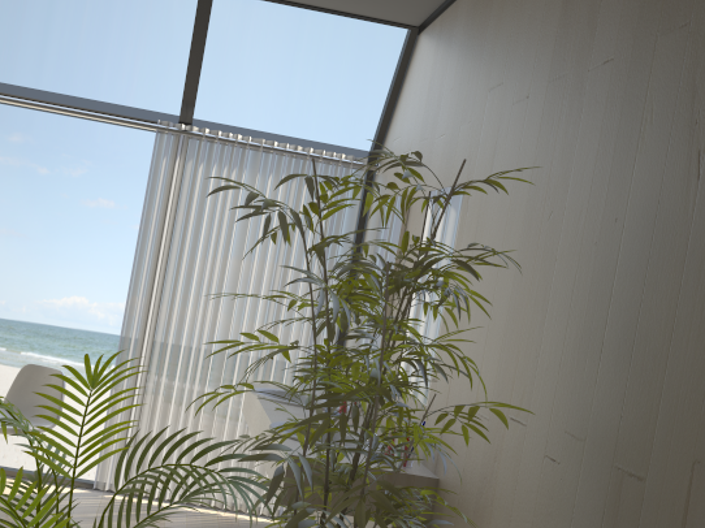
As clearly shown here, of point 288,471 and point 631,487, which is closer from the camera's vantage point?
point 631,487

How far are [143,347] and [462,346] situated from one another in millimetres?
2755

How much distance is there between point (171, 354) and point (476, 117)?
2670mm

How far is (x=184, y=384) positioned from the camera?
20.8 ft

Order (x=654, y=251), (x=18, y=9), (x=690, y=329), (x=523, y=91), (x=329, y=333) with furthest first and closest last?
(x=18, y=9) → (x=523, y=91) → (x=329, y=333) → (x=654, y=251) → (x=690, y=329)

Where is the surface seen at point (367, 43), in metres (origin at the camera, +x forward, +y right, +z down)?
(16.64, 0.21, -3.17)

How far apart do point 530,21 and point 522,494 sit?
1638 millimetres

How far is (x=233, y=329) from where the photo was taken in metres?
6.41

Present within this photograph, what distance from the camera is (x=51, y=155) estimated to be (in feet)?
53.4

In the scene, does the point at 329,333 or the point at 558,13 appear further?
the point at 558,13

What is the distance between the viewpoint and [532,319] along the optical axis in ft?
10.9

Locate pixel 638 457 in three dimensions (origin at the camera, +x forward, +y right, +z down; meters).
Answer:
(2.46, 0.60, 0.41)

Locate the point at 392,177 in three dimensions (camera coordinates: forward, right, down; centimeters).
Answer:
(603, 20, -45)

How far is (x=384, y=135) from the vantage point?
21.2 feet

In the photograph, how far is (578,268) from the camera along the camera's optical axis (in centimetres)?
302

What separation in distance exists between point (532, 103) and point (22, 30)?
13.8 meters

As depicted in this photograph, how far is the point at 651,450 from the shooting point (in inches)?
94.6

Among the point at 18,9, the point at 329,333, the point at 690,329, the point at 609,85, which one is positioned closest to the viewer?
the point at 690,329

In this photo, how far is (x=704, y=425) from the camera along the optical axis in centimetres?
220

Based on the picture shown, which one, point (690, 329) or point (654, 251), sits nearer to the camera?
point (690, 329)

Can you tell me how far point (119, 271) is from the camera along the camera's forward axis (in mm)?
16485

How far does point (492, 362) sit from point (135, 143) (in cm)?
1351

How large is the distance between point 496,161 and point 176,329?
2864mm
